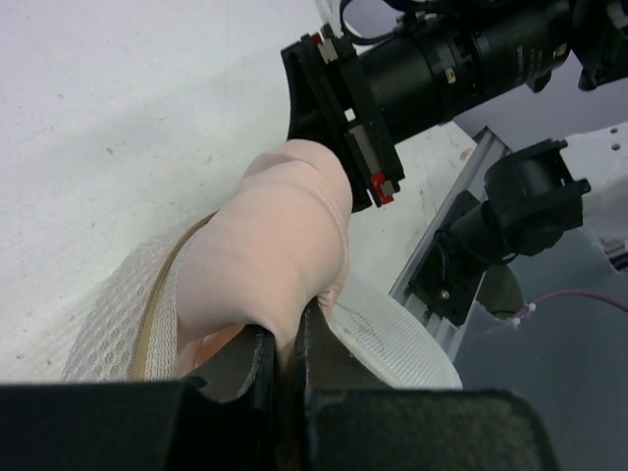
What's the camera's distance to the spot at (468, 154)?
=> Roughly 0.584 m.
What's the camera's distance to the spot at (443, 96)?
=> Roughly 0.204 m.
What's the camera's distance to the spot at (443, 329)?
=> Roughly 0.385 m.
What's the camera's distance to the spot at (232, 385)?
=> Roughly 0.070 m.
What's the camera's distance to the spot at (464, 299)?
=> Roughly 0.411 m.
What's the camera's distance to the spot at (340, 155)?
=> Roughly 0.223 m.
